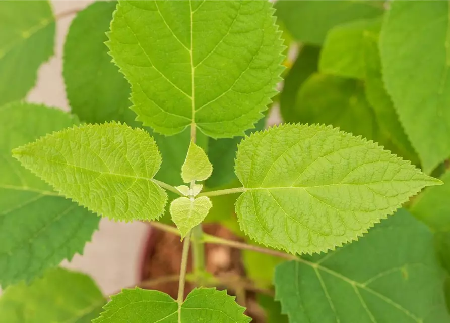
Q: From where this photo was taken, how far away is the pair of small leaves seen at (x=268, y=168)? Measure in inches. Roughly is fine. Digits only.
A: 10
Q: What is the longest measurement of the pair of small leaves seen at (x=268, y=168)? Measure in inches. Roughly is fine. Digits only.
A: 6
